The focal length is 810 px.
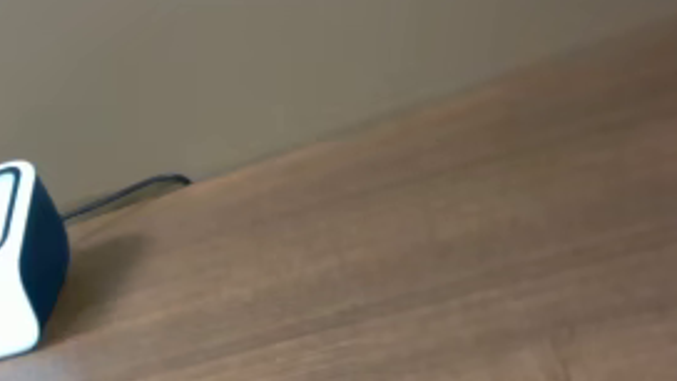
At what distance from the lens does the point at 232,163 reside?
2.087 feet

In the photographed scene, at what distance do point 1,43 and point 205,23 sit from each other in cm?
15.4

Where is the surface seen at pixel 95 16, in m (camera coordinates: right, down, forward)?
(-0.176, -0.127, 0.568)

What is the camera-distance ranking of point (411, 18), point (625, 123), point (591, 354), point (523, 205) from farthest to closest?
point (411, 18)
point (625, 123)
point (523, 205)
point (591, 354)

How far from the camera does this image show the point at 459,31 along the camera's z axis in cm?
60.4

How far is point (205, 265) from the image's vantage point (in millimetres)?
520

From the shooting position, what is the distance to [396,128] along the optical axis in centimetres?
60.4

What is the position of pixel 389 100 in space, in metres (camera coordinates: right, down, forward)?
(0.036, -0.067, 0.624)

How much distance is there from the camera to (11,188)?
526 mm

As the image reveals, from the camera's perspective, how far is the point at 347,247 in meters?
0.486

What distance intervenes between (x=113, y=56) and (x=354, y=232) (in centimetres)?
23.3

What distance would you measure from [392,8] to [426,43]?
0.123 feet

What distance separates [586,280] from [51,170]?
41.2 cm

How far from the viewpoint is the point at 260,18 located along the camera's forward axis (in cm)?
58.3

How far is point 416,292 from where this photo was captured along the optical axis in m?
0.430

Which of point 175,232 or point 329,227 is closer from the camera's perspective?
point 329,227

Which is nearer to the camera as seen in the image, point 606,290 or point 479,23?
point 606,290

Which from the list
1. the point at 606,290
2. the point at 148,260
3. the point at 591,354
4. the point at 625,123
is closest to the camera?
the point at 591,354

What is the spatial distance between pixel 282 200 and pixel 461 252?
0.515 feet

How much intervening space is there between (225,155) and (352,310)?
23.8 centimetres

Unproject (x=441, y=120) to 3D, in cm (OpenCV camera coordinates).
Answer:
(7.0, -4.9, 59.2)

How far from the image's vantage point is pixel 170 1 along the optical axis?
56.9 centimetres

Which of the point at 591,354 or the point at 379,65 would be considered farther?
the point at 379,65
